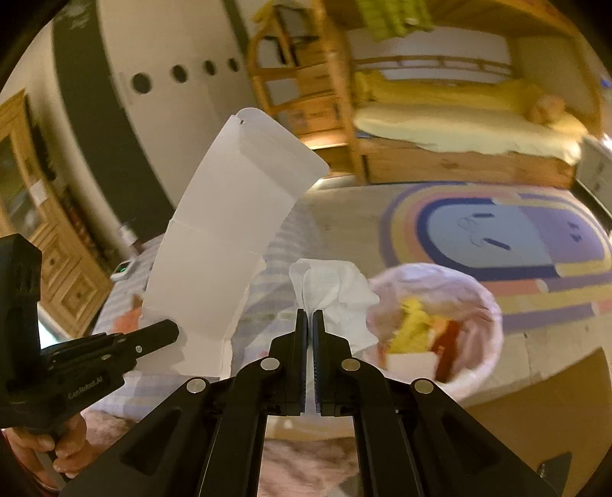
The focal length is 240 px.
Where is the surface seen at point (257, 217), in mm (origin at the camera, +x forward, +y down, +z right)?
(162, -30, -37)

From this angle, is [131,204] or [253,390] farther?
[131,204]

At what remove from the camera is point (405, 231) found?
92.1cm

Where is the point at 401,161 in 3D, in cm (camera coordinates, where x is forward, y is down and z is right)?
(112.2, -52.9, 49.5)

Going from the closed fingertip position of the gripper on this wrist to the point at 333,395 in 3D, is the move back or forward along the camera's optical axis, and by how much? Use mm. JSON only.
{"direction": "back", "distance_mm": 62}

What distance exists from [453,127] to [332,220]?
2.671ft

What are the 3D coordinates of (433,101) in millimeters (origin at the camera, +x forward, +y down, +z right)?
(1440, -1336, 1047)

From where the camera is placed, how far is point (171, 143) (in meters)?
1.182

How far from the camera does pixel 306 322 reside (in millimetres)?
111

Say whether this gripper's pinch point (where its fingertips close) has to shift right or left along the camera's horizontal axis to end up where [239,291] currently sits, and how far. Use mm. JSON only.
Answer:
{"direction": "left", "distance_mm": 57}

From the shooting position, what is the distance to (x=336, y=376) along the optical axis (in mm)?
76

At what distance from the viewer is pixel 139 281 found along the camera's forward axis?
0.398 meters

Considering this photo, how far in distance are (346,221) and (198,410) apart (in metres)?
1.076

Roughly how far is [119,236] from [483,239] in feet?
5.882

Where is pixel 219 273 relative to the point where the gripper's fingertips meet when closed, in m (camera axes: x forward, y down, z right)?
(0.035, -0.027, -0.067)

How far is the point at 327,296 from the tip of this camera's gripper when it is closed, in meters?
0.020

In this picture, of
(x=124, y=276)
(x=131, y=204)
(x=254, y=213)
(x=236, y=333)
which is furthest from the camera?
(x=131, y=204)

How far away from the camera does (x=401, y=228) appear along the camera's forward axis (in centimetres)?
94.5

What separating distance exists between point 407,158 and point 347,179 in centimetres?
42.3

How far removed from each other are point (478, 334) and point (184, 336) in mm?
445

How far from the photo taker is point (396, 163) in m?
1.139

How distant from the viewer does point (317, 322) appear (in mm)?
109

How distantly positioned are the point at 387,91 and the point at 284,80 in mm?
1236

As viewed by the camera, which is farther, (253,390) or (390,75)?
(390,75)

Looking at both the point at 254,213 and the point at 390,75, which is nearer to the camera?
the point at 254,213

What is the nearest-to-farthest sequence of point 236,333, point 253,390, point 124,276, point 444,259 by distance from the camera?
point 253,390 → point 236,333 → point 124,276 → point 444,259

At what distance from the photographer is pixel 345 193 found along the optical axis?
129.1cm
